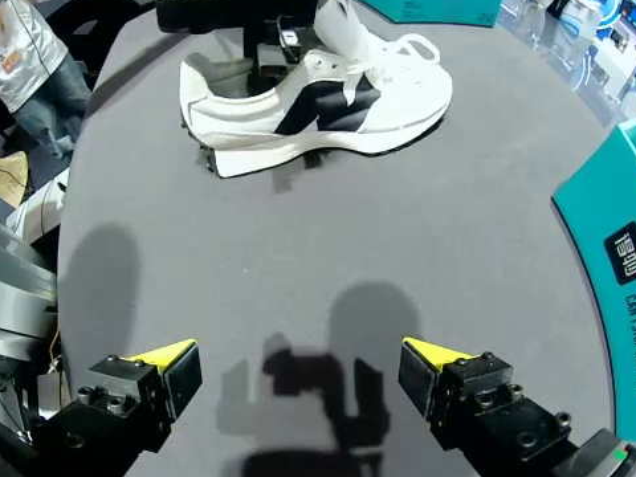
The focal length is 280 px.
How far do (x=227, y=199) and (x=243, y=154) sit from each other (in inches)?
1.87

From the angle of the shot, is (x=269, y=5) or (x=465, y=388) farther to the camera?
(x=269, y=5)

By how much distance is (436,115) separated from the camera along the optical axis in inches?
10.77

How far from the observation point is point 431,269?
0.231 metres

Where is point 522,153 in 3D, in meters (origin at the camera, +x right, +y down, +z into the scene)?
(0.265, -0.110, 0.279)

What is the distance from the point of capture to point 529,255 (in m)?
0.230

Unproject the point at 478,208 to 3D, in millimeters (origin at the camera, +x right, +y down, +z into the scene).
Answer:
(164, -31, 251)

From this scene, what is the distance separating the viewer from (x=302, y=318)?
220 mm

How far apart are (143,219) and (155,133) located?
0.135 metres

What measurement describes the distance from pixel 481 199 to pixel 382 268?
13.5cm

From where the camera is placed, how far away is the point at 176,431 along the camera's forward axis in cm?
18.1

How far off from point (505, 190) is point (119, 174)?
465 millimetres

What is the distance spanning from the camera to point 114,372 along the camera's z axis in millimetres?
58

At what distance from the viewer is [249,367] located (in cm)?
20.5

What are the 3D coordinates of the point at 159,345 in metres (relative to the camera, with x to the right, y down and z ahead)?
(-0.142, 0.097, 0.212)

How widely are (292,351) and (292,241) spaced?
0.310 feet

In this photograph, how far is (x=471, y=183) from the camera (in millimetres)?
263

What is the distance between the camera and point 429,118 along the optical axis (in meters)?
0.272

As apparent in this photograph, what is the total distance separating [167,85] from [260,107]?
0.889 feet

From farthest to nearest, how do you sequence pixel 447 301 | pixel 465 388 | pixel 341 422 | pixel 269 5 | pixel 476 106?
pixel 476 106, pixel 447 301, pixel 341 422, pixel 269 5, pixel 465 388

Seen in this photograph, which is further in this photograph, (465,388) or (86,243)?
(86,243)

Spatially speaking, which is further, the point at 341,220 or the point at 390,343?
the point at 341,220

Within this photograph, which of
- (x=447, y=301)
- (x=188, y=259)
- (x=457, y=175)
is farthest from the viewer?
(x=457, y=175)
